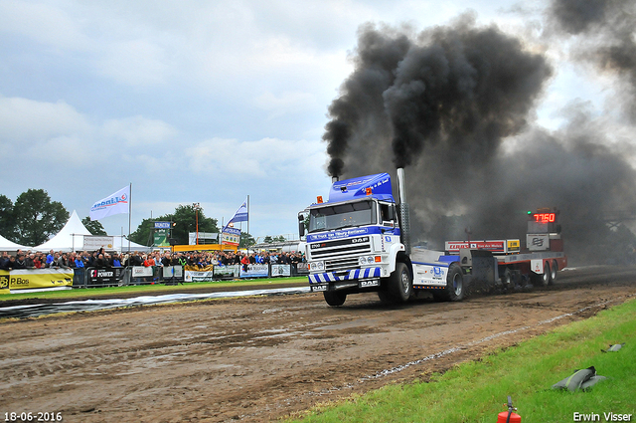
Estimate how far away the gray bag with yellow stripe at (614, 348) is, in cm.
646.1
